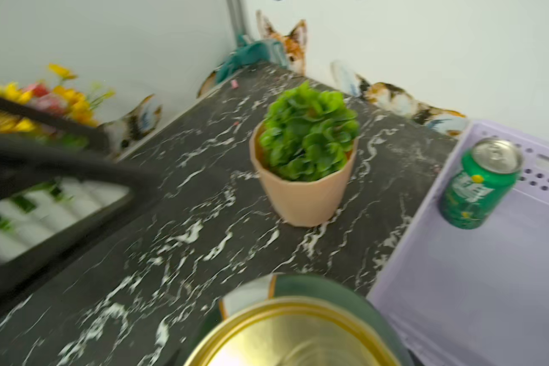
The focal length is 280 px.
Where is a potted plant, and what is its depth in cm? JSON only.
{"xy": [307, 132], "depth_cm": 35.1}
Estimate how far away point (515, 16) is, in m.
0.382
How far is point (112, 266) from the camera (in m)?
0.437
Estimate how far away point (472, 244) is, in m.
0.402
